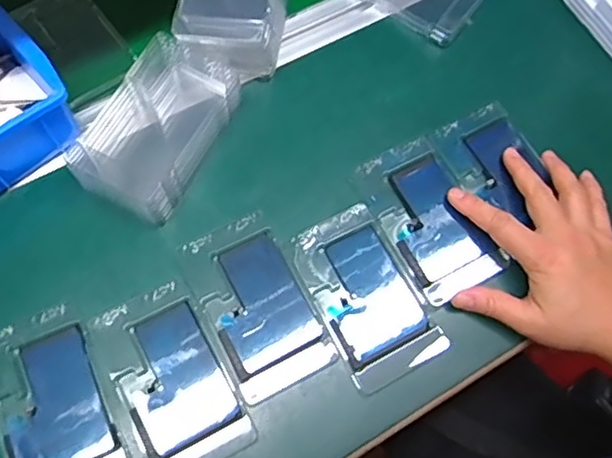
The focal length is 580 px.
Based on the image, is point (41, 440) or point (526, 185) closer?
point (41, 440)

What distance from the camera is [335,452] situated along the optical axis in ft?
1.306

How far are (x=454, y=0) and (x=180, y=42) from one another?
0.258 meters

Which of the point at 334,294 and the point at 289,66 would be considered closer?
the point at 334,294

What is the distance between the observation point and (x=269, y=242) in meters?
0.437

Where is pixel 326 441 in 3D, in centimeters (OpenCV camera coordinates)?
(1.4, 14.5, 40.0)

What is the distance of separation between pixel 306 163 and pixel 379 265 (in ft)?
0.341

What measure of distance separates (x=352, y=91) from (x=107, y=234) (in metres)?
0.233

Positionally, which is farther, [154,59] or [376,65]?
[376,65]

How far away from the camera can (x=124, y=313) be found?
0.413 meters

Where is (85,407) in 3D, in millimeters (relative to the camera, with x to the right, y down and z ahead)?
(-147, 120, 391)

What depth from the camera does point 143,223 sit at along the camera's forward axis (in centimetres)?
43.9

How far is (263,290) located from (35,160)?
0.197 m

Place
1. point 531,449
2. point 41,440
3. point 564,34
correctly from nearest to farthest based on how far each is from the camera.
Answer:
point 41,440, point 531,449, point 564,34

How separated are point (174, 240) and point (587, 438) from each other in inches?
14.54

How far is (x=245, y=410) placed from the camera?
39.8cm

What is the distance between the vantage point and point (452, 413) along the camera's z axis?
518 mm

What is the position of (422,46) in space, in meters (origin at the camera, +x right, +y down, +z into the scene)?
(0.104, -0.163, 0.521)

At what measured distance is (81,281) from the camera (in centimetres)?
42.1

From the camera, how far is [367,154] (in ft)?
1.557

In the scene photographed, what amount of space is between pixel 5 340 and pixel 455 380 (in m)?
0.315

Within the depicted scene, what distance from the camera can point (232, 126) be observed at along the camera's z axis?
0.481m

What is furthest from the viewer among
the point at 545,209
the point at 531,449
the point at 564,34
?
the point at 564,34
